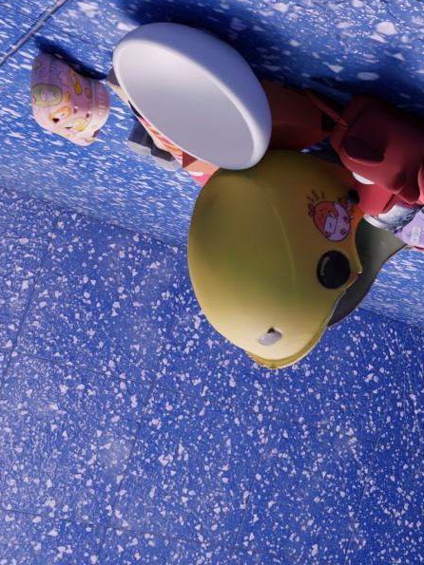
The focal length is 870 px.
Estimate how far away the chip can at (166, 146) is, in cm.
110.6
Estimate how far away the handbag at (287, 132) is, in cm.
99.5
